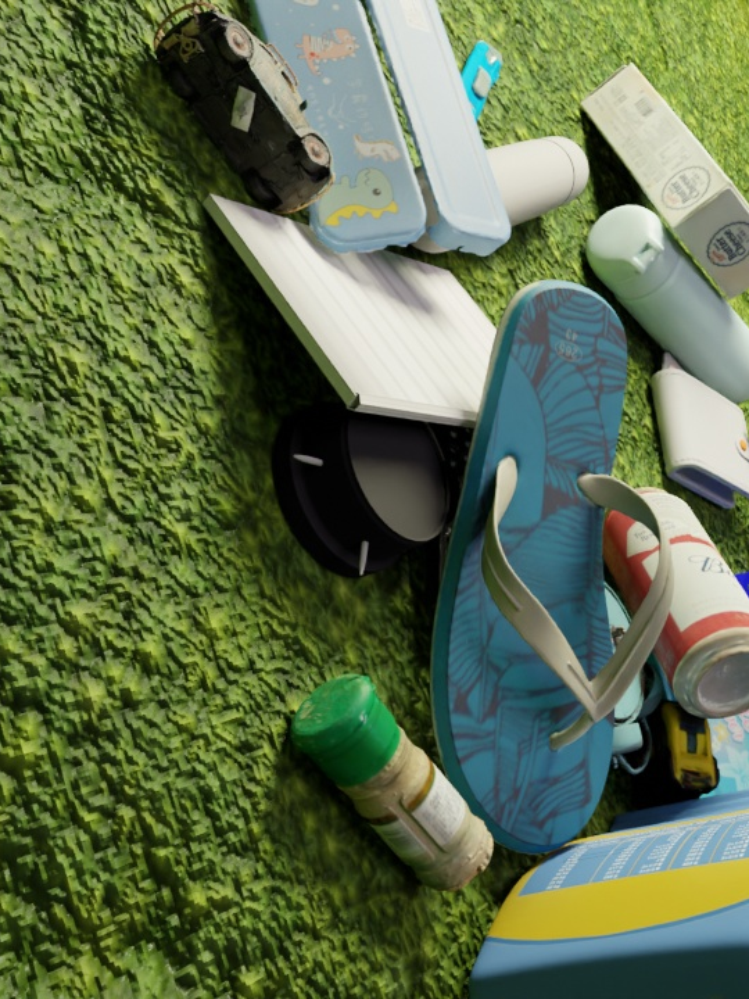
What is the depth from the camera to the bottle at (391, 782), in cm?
56.9
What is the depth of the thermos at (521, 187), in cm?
85.1
